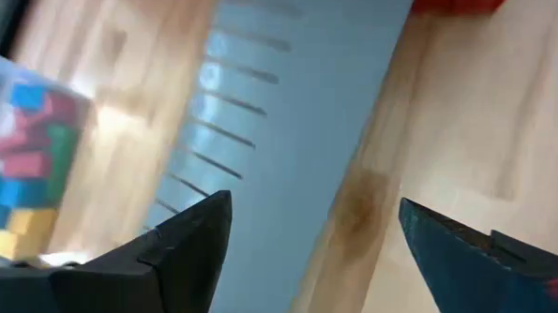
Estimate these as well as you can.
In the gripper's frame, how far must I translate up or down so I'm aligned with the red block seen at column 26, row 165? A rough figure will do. For the arm to point straight at the red block seen at column 26, row 165, its up/down shift in the gripper's own frame is 0.08 m down.
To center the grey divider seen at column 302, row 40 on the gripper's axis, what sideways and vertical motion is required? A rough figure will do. To center the grey divider seen at column 302, row 40 on the tool axis, the gripper moves 0.01 m right and 0.06 m up.
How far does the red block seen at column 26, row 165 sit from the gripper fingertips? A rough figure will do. The red block seen at column 26, row 165 is located 0.38 m from the end effector's fingertips.
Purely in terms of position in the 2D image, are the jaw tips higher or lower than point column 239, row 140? In the 2D image, the jaw tips appear lower than point column 239, row 140.
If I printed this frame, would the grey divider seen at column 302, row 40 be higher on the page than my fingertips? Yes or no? Yes.
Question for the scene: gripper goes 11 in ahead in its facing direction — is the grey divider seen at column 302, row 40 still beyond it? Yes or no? No
